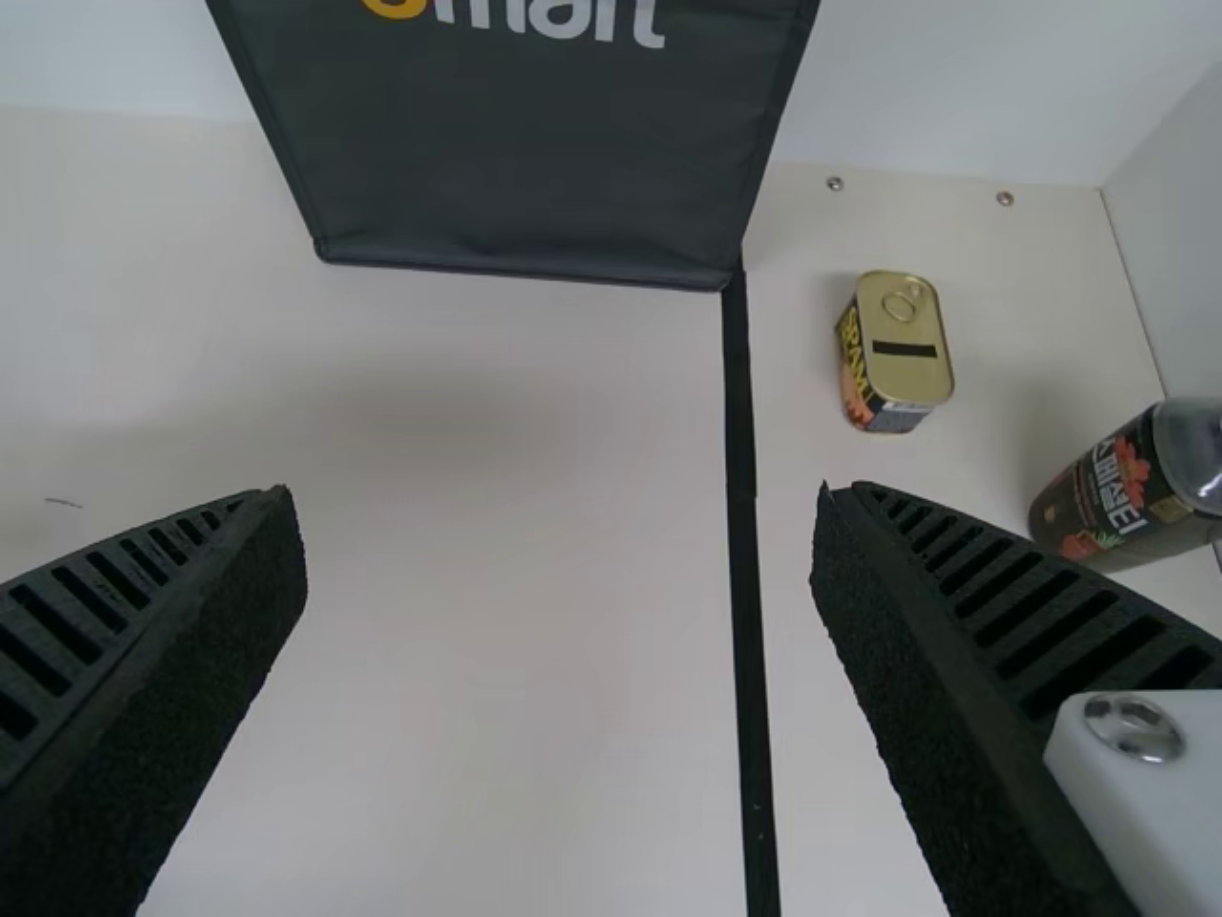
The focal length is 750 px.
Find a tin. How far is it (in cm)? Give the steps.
Pixel: (898, 377)
Edges: (888, 272), (901, 432)
Size in pixels = sqrt((901 - 888)^2 + (432 - 272)^2) = 161 px
True size: about 10.9 cm
Distance from the camera = focal length * true size / size in pixels = 750 * 10.9 / 161 = 50.8 cm
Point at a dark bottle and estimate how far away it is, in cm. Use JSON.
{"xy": [1138, 501], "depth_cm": 38.8}
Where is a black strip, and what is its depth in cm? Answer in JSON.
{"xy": [736, 335], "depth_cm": 52.6}
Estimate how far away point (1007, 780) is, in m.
0.063
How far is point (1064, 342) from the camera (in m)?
0.545
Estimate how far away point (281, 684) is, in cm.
40.7
